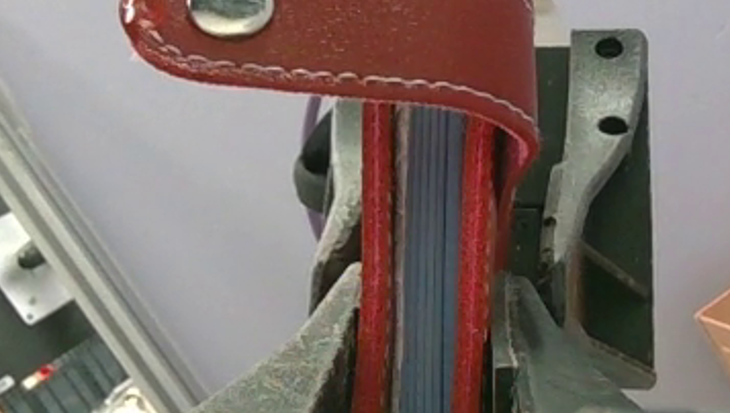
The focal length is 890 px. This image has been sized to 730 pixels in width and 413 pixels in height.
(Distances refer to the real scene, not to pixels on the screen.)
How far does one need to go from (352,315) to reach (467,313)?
17 millimetres

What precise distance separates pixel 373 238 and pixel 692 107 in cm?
67.4

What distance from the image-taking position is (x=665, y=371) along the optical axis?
29.80 inches

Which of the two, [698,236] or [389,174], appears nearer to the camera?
[389,174]

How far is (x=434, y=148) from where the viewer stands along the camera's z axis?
4.57 inches

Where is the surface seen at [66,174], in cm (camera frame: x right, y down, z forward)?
(-25.0, -2.8, 79.4)

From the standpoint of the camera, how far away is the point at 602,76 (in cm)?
23.6

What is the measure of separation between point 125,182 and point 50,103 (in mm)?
91

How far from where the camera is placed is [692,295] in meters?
0.747

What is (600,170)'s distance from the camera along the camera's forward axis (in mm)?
207

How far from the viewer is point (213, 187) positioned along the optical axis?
0.781m

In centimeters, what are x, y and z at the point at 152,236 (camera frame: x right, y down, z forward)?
(-17.9, 2.5, 79.5)

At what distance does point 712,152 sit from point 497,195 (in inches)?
26.45

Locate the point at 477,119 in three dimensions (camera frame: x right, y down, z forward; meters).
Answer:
(0.015, -0.011, 0.114)

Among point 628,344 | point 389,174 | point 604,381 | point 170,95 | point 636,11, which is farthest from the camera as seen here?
point 170,95

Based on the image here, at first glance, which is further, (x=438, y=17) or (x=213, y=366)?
(x=213, y=366)

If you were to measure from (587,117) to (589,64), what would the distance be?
0.022m

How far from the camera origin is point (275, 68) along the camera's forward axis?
101 mm

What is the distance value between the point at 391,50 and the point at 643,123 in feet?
0.509

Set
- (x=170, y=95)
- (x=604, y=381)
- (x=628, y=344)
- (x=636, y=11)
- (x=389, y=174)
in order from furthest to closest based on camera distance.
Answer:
(x=170, y=95), (x=636, y=11), (x=628, y=344), (x=389, y=174), (x=604, y=381)

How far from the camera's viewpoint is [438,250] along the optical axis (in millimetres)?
116

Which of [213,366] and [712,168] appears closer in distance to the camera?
[712,168]

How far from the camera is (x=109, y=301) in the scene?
780 mm
